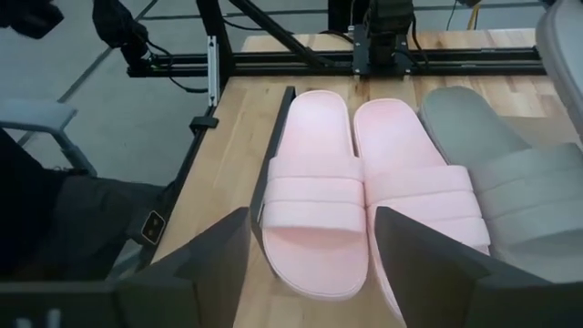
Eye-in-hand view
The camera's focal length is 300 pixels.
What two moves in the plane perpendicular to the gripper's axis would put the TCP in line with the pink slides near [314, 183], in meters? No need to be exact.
right 0.01 meters / down 0.05 meters
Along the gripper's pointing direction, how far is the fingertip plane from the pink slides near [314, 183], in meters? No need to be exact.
0.14 meters
